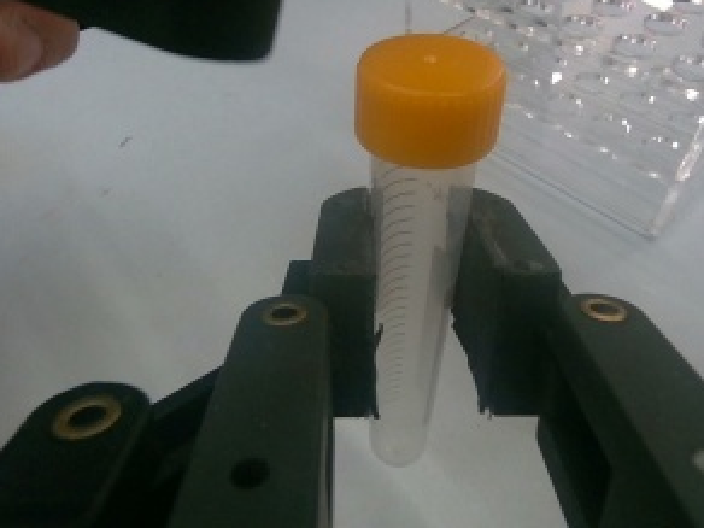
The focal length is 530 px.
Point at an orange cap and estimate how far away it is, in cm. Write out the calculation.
Position in the image: (430, 83)
Opposite edges: (358, 97), (503, 105)
Apparent span = √((503 - 358)² + (105 - 97)²) = 145 px
True span ≈ 1.9 cm
Depth = focal length · true span / apparent span = 530 · 1.9 / 145 = 6.9 cm
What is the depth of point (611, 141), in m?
0.224
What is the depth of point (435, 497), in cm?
16.5
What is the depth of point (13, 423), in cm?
18.8
